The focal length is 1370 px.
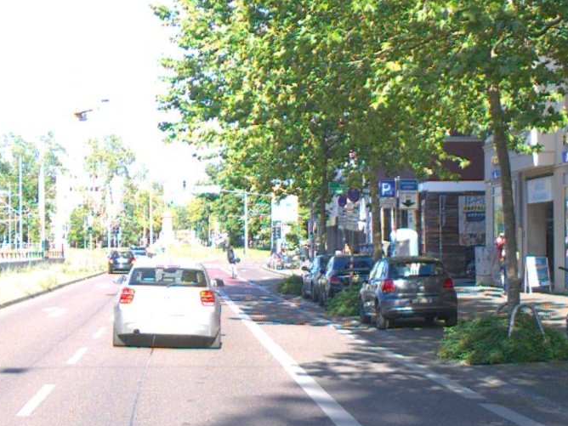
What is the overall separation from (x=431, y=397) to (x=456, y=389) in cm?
116

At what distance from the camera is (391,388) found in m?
17.2

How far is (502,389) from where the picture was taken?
17.4 meters

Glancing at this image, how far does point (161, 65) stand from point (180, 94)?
5.72 feet

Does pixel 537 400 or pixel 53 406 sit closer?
pixel 53 406

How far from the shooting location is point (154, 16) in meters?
36.5

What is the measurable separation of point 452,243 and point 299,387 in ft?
158

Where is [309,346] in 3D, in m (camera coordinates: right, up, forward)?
(0.47, -2.30, 24.90)

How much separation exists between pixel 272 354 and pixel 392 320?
22.6ft

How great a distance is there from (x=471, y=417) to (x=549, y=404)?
5.62ft

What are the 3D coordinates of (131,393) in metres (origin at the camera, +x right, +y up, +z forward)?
(-1.75, -1.97, 15.63)

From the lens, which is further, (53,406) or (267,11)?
(267,11)

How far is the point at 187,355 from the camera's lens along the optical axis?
21711 millimetres

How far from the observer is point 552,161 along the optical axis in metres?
42.3

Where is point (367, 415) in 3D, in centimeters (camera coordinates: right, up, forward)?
(86, -198, 1409)

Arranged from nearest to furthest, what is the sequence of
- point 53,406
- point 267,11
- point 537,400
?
point 53,406 < point 537,400 < point 267,11

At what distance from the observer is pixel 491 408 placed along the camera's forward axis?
49.9 feet

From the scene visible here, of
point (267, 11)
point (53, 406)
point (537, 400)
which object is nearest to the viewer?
point (53, 406)

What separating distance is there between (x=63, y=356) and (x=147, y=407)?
7093mm

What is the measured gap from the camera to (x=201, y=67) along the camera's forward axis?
3446cm

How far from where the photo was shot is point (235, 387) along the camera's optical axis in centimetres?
1673

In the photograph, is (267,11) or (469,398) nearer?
(469,398)

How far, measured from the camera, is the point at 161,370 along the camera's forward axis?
19.0 meters
